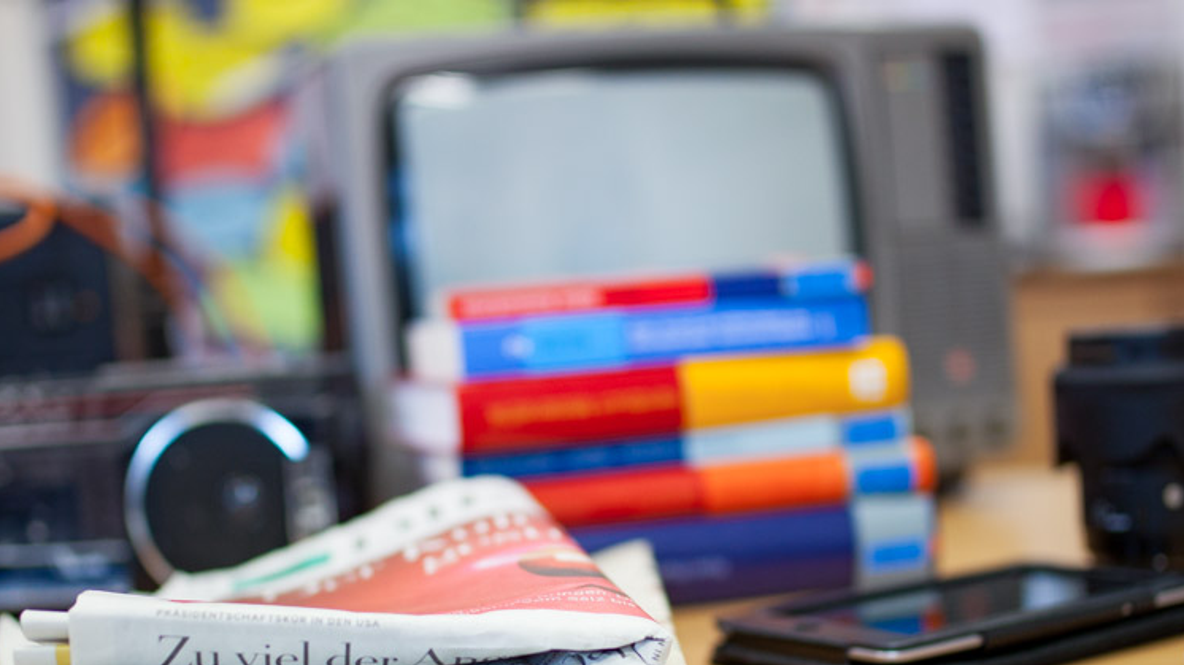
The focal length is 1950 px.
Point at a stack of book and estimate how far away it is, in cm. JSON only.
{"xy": [689, 422], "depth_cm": 89.9}
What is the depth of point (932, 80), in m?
1.21
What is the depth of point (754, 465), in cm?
90.7
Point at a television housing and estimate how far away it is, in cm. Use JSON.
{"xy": [670, 188], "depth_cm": 117.5}
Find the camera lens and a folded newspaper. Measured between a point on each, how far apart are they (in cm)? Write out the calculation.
Camera lens: at (1156, 442), depth ≈ 83.7 cm
Folded newspaper: at (322, 662), depth ≈ 64.5 cm
Difference across the image ≈ 34.0 cm
Depth difference = 83.7 - 64.5 = 19.2 cm
Distance = √(difference across the image² + depth difference²) = √(34.0² + 19.2²) = 39.0 cm
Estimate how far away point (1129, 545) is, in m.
0.86
